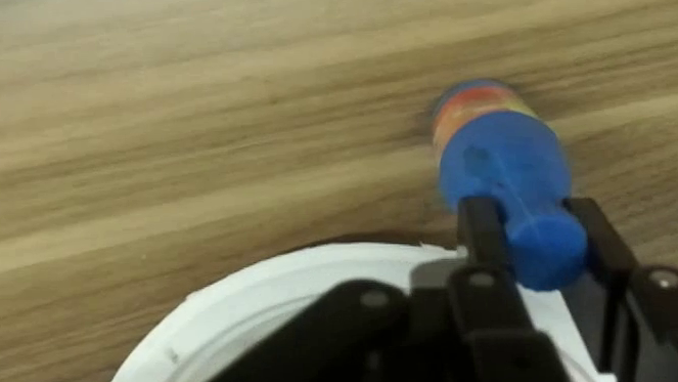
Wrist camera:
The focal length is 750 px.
distance from camera to the surface at (x=484, y=261)? -> Roughly 13.4 centimeters.
At what distance from the camera does the surface at (x=187, y=38) appear? -> Roughly 24.5 centimeters.
What's the depth to the surface at (x=211, y=172)? -> Roughly 25.9 centimeters.
What is the distance between the camera and the surface at (x=65, y=87)? -> Roughly 25.3 centimeters.
Estimate how far from the lens the surface at (x=299, y=17) is. -> Roughly 24.0 centimeters.
I'm wondering how far the surface at (x=268, y=268) is from the surface at (x=65, y=87). -> Roughly 8.9 centimeters.
